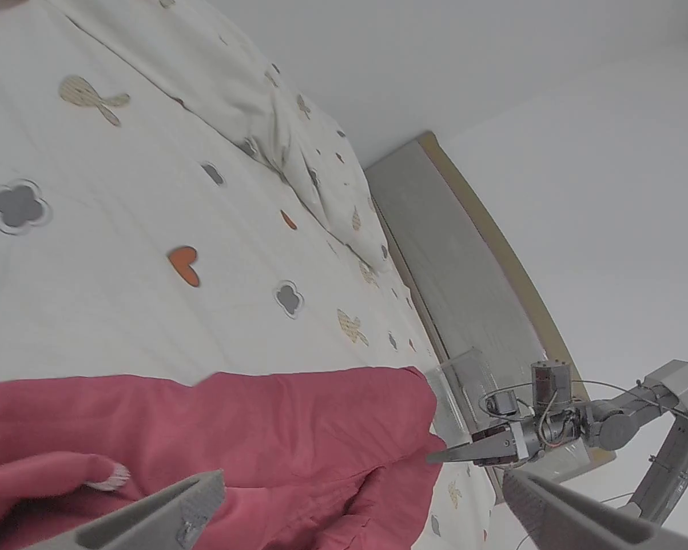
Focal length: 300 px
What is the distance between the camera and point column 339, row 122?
114.4 centimeters
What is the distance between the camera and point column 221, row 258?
29.5 centimeters
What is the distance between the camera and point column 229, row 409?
17.6 centimeters
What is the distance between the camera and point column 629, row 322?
80.8 centimeters
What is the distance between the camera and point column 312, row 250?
50.7 centimeters
